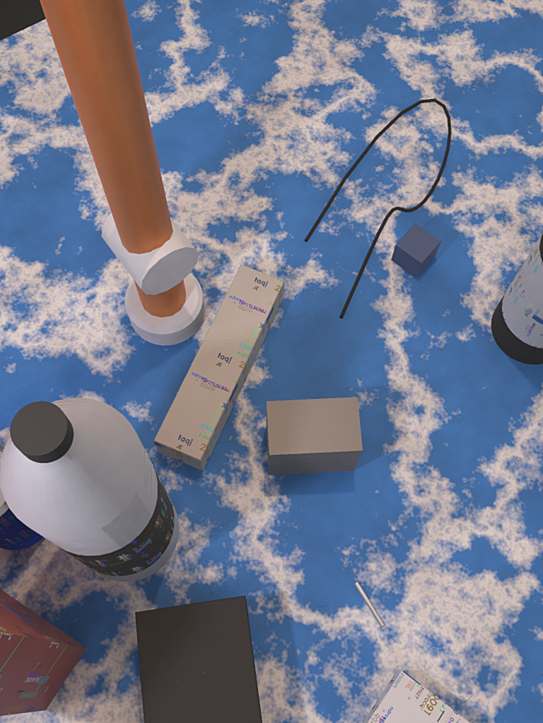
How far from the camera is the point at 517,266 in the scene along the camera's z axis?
818 millimetres

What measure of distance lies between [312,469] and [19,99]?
0.520 metres

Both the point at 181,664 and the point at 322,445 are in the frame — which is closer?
the point at 181,664

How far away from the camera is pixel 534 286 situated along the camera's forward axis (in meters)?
0.675

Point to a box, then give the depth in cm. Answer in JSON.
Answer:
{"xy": [220, 368], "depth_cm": 73.4}

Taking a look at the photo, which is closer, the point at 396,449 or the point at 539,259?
the point at 539,259

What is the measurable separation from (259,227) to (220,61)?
0.715 ft

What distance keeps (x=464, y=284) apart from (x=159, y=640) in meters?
0.444

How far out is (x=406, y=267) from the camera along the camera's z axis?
0.809m

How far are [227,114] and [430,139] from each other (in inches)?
8.69

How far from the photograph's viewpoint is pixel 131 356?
2.555 ft

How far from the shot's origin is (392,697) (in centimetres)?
64.3

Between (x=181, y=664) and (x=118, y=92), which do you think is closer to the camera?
(x=118, y=92)

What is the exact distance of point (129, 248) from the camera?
0.643m

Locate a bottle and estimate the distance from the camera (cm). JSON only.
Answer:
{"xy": [88, 487], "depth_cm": 46.6}

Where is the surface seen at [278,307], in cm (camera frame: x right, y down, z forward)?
(0.7, -5.3, 79.6)

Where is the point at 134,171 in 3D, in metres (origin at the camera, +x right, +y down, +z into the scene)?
(-0.091, -0.127, 0.542)

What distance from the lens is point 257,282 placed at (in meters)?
0.767

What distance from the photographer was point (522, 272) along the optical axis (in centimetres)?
69.7
